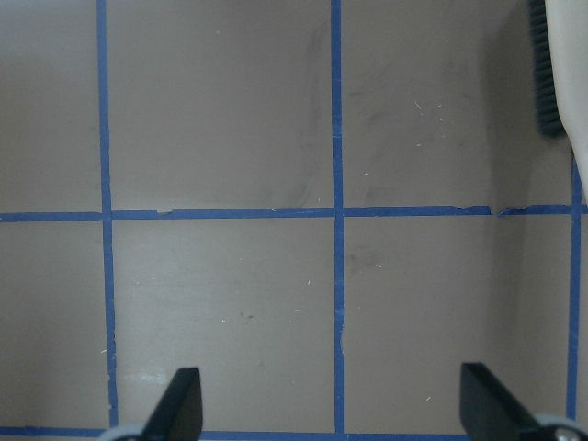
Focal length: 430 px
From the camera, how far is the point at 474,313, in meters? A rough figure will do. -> The depth is 0.43 meters.
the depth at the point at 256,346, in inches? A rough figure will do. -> The depth is 18 inches.
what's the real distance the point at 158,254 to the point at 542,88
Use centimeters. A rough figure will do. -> That's roughly 42 centimeters.
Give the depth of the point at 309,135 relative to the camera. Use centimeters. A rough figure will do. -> It's roughly 43 centimeters from the lens.
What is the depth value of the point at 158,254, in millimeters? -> 449 millimeters from the camera.
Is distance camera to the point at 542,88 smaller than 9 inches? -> no
